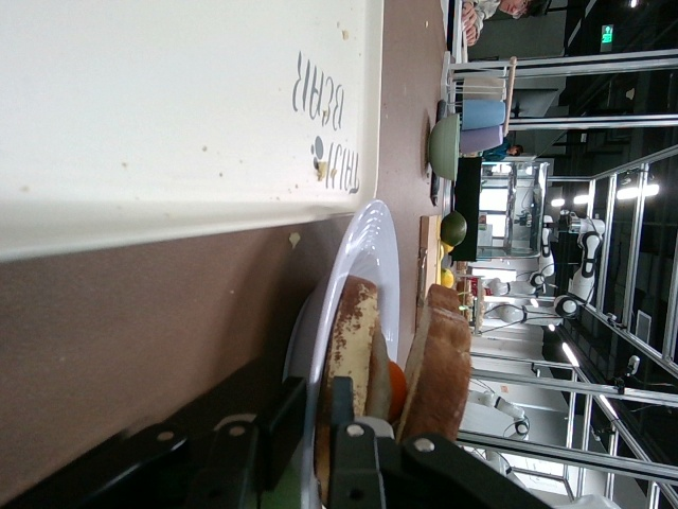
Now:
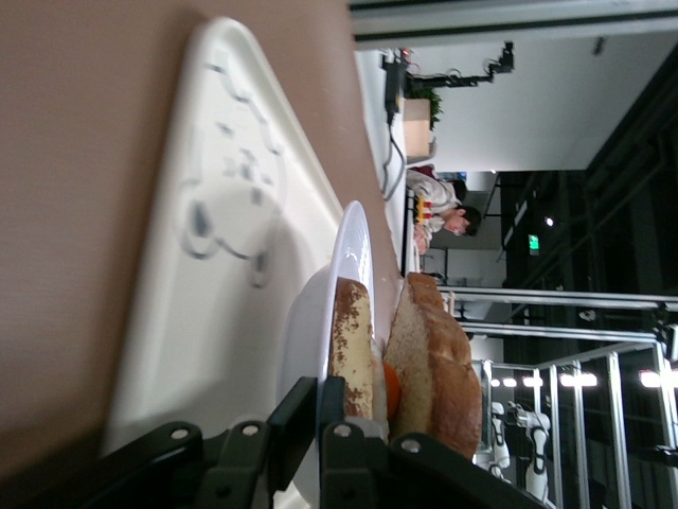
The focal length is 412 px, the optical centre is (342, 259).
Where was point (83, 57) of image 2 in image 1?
out of view
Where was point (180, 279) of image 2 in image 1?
out of view
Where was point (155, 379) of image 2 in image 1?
out of view
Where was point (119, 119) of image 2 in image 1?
out of view
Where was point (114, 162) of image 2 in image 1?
out of view
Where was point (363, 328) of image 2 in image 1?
moved
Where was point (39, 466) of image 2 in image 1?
on the gripper
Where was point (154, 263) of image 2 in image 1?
out of view
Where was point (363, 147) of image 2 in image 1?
out of view
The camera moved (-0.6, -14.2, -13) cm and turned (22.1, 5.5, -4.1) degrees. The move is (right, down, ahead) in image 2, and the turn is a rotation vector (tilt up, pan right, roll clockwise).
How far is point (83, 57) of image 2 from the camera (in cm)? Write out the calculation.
In image 1: out of view, so can't triangulate
Estimated depth ≈ 12.3 cm
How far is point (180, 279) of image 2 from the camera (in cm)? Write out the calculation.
In image 1: out of view, so can't triangulate
Estimated depth ≈ 17.0 cm
